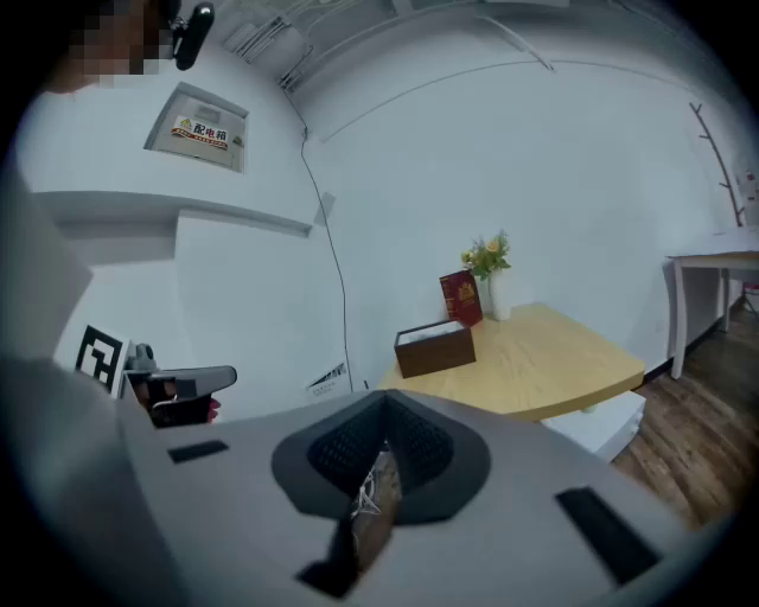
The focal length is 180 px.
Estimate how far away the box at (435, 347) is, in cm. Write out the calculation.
True size ≈ 19.7 cm
Opposite edges: (396, 356), (471, 339)
Size in pixels = √((471 − 396)² + (356 − 339)²) = 77 px
Distance = focal length × true size / size in pixels = 180 × 19.7 / 77 = 46.1 cm
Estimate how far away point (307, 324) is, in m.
0.869
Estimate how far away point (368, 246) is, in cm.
94.7
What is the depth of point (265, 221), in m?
0.721
